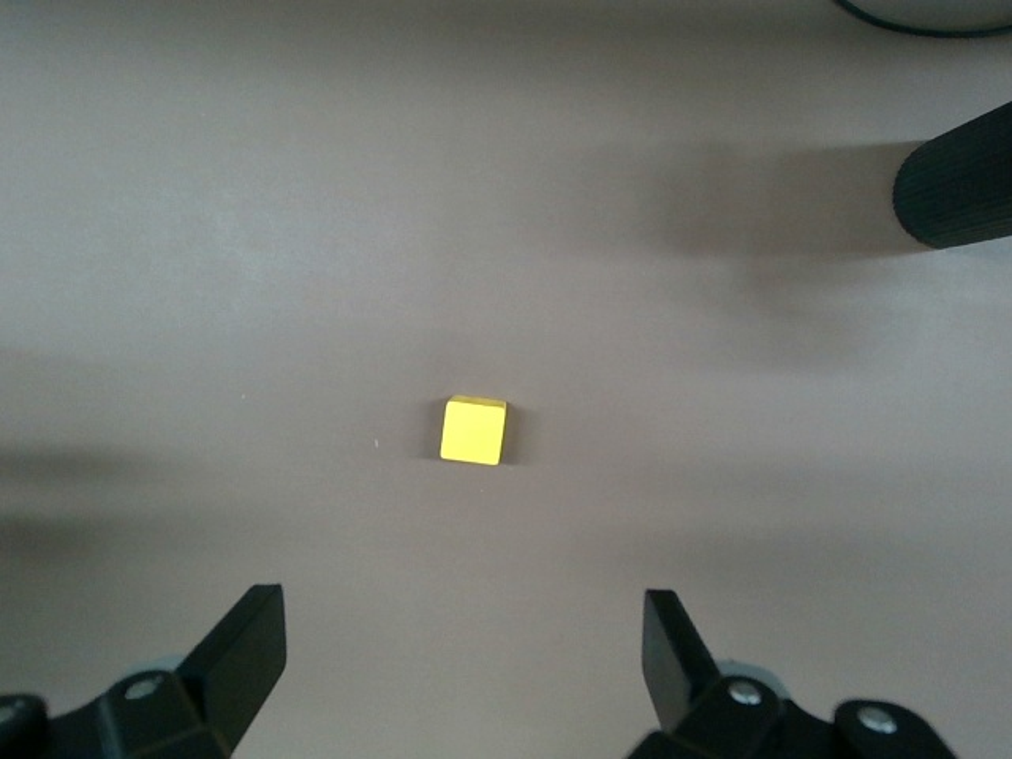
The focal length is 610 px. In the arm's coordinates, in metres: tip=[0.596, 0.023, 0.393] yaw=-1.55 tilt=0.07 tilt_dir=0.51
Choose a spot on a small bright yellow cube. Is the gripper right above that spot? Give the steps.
Small bright yellow cube: at (476, 419)
Where the gripper would land: (508, 422)
Error right in the picture: about -0.025 m
Error up in the picture: about 0.009 m
Picture right, in the arm's axes = (cos(yaw), sin(yaw)) = (cos(-1.55), sin(-1.55)) = (0.021, -1.000)
Picture up, in the arm's axes = (-sin(yaw), cos(yaw)) = (1.000, 0.021)
Move = error right * picture right + error up * picture up = -0.025 * (0.021, -1.000) + 0.009 * (1.000, 0.021) = (0.008, 0.025) m
New position = tip + move = (0.596, 0.023) + (0.008, 0.025) = (0.604, 0.048) m
Distance to move = sqrt(0.008^2 + 0.025^2) = 0.026 m
Lined up (within 0.02 m)? 0.026 >= 0.02, so no
